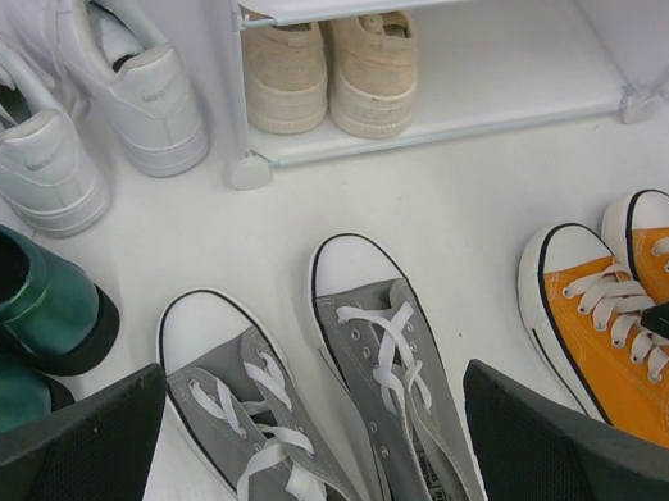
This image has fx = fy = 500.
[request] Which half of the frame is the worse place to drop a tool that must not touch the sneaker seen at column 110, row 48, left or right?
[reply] left
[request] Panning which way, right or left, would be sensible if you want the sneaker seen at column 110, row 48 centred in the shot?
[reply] left
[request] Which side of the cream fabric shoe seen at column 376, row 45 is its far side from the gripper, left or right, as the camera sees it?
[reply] right
